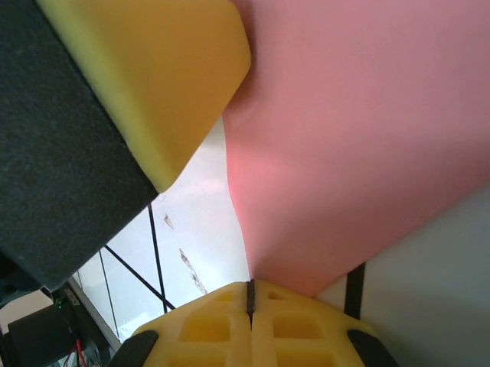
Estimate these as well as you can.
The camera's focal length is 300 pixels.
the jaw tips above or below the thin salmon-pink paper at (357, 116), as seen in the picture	Below.
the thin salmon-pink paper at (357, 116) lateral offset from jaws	2.0 centimetres to the right.
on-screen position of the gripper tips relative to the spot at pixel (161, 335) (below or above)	Above.
